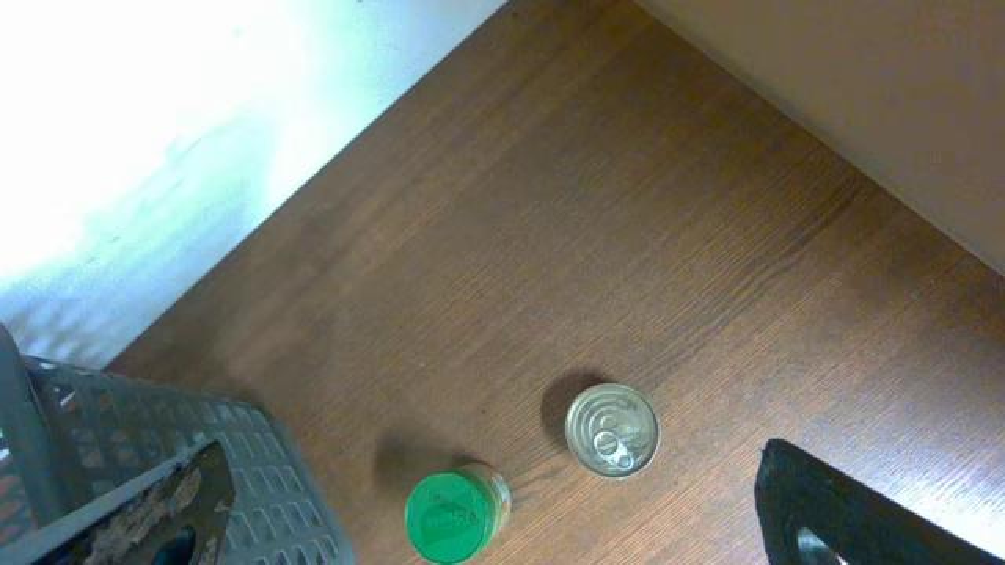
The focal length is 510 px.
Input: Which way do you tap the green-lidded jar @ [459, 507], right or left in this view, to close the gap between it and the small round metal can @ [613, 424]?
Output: Right
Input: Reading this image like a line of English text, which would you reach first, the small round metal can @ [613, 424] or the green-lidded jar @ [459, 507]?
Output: The green-lidded jar
